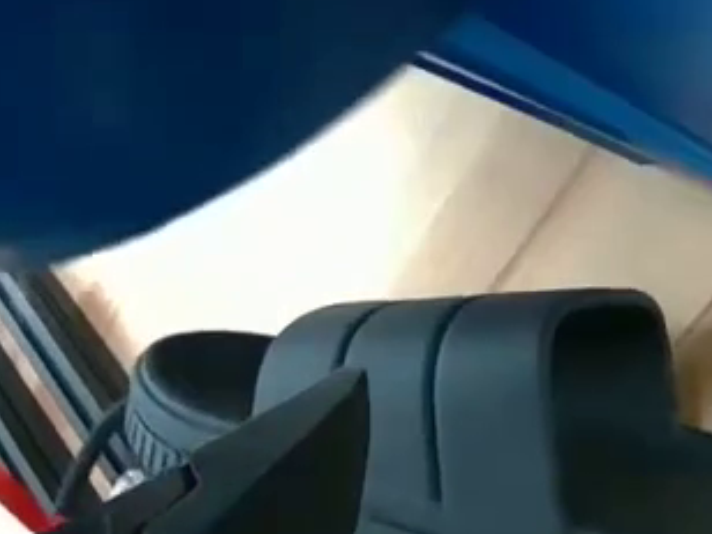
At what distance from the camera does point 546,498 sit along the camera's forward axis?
12.0 cm

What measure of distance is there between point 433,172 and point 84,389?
0.586 ft

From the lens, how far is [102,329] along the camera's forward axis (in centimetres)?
35.6

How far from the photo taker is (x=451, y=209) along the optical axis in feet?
0.790

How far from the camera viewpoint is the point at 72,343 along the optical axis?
0.348 meters

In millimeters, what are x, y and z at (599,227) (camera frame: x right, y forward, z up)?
(69, 206, 11)

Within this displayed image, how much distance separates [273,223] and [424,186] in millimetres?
69

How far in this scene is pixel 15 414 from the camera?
1.190ft

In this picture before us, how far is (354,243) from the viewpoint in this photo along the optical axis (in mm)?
266

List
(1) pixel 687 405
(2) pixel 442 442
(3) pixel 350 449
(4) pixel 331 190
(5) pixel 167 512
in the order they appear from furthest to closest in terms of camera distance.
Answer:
(4) pixel 331 190, (1) pixel 687 405, (2) pixel 442 442, (3) pixel 350 449, (5) pixel 167 512

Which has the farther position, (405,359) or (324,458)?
(405,359)

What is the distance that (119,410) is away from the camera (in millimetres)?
299

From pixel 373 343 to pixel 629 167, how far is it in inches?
3.98

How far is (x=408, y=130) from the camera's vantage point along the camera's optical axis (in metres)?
0.253

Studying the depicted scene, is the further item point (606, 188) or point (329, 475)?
point (606, 188)

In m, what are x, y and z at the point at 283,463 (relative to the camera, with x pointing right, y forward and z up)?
(-0.007, 0.078, -0.020)

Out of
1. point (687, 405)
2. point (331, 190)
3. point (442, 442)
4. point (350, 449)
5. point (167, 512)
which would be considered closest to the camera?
point (167, 512)

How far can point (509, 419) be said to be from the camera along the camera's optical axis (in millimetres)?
124

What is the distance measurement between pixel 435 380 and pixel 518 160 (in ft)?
0.367

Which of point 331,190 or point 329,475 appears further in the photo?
point 331,190

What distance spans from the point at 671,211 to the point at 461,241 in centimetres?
7.0

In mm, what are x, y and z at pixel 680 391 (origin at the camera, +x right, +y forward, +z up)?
(86, 188, -34)
